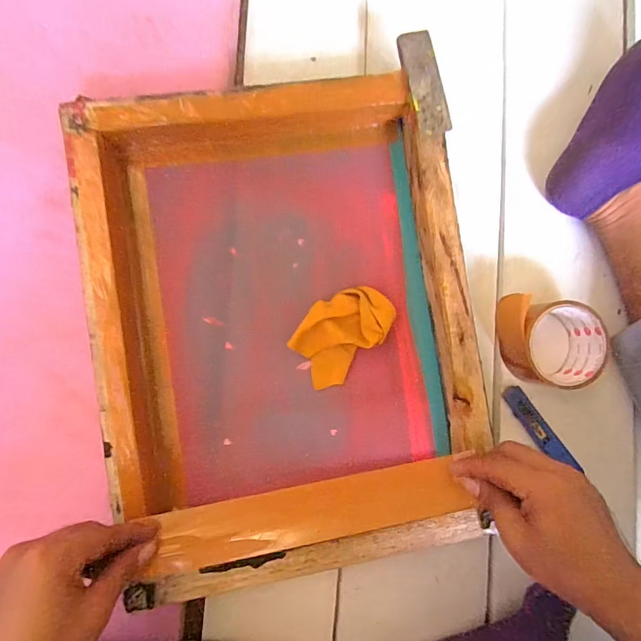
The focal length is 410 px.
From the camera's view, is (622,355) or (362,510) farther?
(622,355)

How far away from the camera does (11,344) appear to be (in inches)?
15.62

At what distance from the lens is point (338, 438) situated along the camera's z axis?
42.7 cm

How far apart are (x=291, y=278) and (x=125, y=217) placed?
0.560 feet

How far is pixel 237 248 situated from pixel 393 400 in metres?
0.23

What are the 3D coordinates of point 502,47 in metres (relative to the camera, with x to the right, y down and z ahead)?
(0.203, -0.305, 0.454)

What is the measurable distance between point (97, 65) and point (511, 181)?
452 millimetres

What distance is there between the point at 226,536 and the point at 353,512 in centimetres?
12.0

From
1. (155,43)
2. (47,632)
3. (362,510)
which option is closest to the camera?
(47,632)

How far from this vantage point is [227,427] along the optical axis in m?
0.41

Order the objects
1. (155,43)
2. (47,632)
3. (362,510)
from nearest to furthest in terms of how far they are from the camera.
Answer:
(47,632)
(362,510)
(155,43)

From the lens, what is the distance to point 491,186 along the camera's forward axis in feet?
1.49

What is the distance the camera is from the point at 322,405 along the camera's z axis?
1.405 feet

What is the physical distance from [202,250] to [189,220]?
0.03 m

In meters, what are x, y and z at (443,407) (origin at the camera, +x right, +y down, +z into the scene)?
(0.131, 0.093, 0.434)

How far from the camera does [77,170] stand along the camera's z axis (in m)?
0.37

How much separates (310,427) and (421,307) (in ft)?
0.57

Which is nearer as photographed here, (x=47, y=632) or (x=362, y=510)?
(x=47, y=632)

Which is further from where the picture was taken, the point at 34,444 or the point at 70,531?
the point at 34,444

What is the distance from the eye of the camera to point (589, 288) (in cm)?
45.3

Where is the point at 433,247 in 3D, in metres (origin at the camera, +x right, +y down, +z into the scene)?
(0.114, -0.074, 0.409)

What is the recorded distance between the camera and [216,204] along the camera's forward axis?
1.345 feet

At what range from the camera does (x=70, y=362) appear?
0.41 metres
